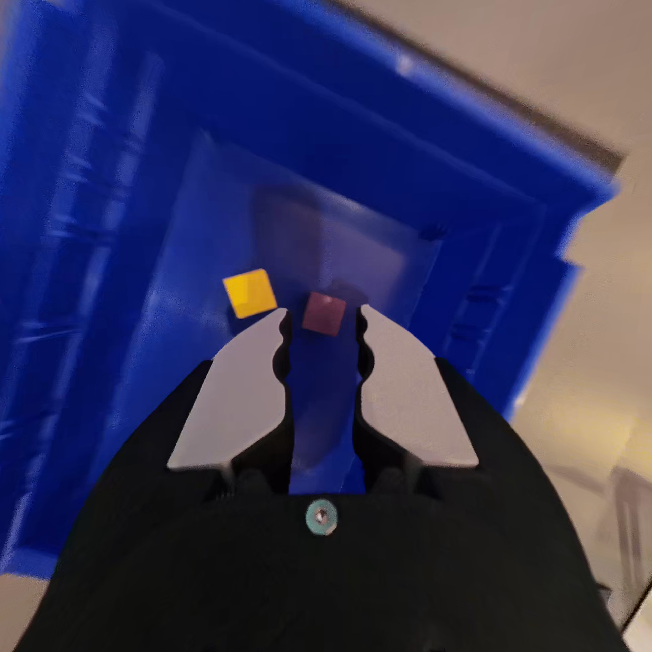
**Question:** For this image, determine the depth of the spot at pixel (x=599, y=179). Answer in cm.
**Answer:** Approximately 11.0 cm.

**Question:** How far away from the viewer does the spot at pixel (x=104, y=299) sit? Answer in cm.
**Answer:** Approximately 14.7 cm.

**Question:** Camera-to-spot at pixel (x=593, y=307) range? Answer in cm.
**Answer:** Approximately 23.7 cm.

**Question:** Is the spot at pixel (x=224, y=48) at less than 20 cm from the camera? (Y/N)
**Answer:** Y.

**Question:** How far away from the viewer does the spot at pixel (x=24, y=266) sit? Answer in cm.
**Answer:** Approximately 10.3 cm.

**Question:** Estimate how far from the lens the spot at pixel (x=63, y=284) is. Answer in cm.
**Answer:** Approximately 12.1 cm.

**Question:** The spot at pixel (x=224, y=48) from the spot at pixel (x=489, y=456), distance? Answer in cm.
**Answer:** Approximately 17.1 cm.

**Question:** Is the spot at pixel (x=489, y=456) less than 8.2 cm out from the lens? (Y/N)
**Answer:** Y.

